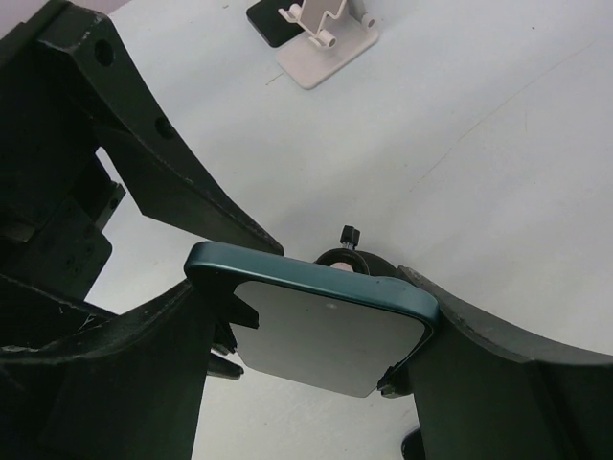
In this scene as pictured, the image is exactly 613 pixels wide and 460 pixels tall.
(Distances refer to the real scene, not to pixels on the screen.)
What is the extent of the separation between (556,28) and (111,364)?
0.512 metres

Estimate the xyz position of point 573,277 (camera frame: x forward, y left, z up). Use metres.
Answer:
(0.321, -0.228, -0.039)

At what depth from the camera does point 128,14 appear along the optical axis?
0.504 meters

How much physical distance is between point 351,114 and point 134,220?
26.0 cm

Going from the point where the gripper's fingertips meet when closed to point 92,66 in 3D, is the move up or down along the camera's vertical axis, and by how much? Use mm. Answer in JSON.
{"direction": "up", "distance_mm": 69}

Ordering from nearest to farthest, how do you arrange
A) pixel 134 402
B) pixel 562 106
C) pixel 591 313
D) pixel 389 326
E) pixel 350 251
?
1. pixel 134 402
2. pixel 389 326
3. pixel 350 251
4. pixel 591 313
5. pixel 562 106

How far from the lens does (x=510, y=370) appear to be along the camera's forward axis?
2.55 inches

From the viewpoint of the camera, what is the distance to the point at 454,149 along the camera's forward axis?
37.4 cm

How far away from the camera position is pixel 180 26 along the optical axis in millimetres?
482

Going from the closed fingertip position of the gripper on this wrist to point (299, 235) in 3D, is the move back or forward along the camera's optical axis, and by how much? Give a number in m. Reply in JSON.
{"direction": "forward", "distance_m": 0.220}

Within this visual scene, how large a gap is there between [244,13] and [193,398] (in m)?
0.488

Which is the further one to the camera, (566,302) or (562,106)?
(562,106)

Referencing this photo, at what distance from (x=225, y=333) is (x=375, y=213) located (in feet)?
0.806

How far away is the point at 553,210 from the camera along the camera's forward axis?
0.342m

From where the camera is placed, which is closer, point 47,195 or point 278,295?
point 278,295

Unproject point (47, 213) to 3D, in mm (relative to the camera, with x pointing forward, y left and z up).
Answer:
(136, 97, 7)

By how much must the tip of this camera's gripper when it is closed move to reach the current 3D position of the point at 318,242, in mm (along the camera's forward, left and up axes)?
(215, -9, 7)

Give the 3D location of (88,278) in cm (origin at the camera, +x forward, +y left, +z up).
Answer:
(17.3, 10.3, -2.1)

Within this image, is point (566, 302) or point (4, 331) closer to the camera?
point (4, 331)

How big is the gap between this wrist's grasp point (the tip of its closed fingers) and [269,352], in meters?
0.039

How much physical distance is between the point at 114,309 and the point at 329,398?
230 mm

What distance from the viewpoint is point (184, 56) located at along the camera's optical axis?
0.465 m

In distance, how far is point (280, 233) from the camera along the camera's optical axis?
373 millimetres

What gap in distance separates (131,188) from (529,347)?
0.537 ft

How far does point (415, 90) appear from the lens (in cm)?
40.2

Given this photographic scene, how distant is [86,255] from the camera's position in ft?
0.545

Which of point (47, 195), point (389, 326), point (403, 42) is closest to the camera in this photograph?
point (389, 326)
